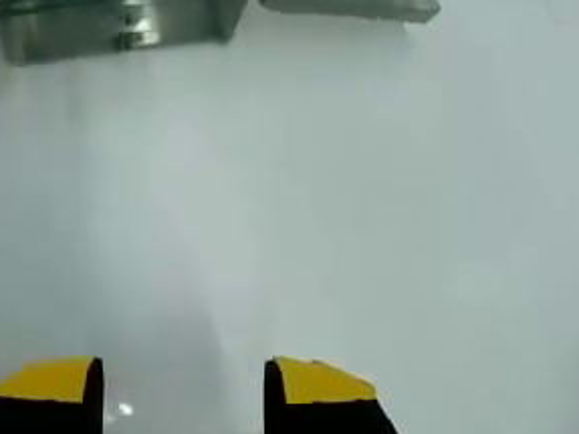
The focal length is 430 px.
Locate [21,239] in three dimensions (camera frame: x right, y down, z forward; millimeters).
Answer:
(-104, 11, 144)

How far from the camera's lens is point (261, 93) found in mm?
198

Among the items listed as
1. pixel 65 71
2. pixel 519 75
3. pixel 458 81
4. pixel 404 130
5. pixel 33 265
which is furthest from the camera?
pixel 519 75

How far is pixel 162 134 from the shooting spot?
176 millimetres

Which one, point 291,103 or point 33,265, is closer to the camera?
point 33,265

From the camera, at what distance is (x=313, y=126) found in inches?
8.01

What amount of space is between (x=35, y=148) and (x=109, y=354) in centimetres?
9.1

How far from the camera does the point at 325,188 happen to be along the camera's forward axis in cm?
19.7

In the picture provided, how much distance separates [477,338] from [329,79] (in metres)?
0.159

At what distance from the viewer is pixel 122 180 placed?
0.541ft

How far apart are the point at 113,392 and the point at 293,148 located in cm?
13.1

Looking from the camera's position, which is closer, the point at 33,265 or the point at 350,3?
the point at 33,265

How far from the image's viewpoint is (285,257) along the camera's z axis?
18.3 cm

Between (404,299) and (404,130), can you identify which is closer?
(404,299)

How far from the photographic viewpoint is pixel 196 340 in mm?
162

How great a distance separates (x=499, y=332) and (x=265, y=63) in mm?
195

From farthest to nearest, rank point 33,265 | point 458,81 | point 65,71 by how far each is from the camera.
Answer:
point 458,81, point 65,71, point 33,265

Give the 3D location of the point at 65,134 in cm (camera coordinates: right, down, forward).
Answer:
(-9.4, -3.4, 16.0)

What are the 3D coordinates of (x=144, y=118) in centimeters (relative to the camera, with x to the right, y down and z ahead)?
(-6.2, -4.3, 17.4)

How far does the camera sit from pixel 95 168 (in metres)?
0.162

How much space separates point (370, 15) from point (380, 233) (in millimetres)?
108

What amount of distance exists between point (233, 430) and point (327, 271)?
0.079 meters

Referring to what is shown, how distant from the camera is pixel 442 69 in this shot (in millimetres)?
250
